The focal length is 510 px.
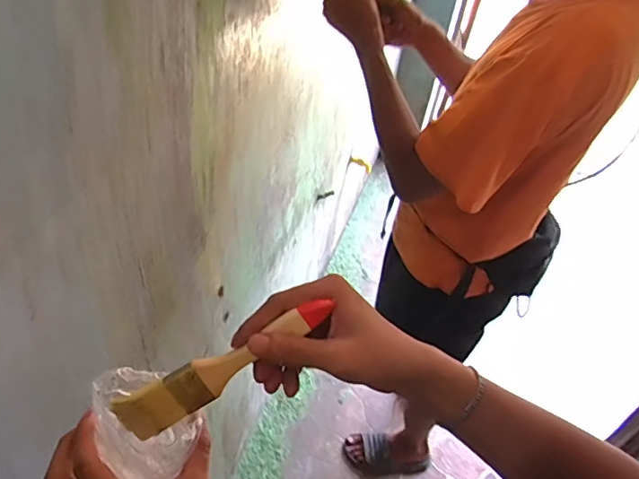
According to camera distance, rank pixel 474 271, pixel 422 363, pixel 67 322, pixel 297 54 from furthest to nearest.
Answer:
pixel 474 271 > pixel 297 54 > pixel 67 322 > pixel 422 363

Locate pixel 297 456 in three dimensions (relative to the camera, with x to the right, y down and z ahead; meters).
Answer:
(-0.069, 0.670, 1.582)

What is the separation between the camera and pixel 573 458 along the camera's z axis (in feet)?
1.296

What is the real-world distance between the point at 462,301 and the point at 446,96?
41.2 centimetres

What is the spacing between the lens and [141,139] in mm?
503

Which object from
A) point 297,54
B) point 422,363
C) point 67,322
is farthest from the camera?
point 297,54

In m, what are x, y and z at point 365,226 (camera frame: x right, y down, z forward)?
(0.220, -0.062, 2.479)

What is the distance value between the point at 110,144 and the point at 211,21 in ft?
0.686

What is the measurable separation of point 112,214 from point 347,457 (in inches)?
52.30

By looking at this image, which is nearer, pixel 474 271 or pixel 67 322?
pixel 67 322

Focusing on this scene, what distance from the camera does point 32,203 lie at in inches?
15.01

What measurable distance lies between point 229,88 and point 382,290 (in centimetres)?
68.9

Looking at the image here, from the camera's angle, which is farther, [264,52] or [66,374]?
[264,52]

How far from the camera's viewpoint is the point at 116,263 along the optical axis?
0.526m

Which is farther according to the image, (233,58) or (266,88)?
(266,88)

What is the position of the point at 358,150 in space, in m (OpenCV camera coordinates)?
(0.141, -0.326, 1.882)

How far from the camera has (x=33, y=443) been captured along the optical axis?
0.456 metres

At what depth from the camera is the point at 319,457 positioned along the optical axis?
1584 millimetres

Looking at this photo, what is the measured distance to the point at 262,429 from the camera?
1.630m

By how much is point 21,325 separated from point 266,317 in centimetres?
21.2

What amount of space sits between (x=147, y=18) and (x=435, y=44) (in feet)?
2.063

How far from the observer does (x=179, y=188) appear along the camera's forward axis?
617mm

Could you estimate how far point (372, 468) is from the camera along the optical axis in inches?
61.59
